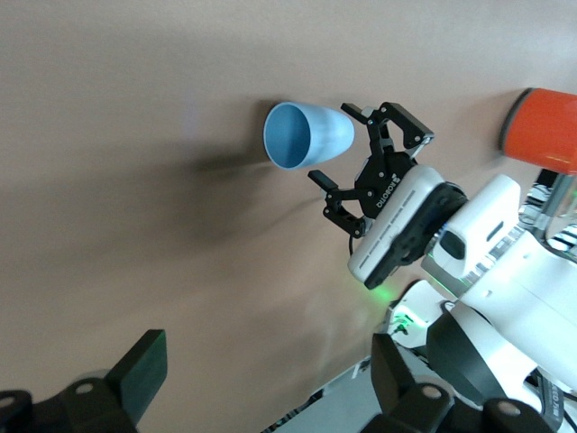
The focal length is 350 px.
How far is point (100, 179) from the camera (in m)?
0.335
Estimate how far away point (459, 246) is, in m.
0.279
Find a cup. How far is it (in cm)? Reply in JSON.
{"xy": [293, 140], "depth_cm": 45.3}
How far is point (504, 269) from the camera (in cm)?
30.6
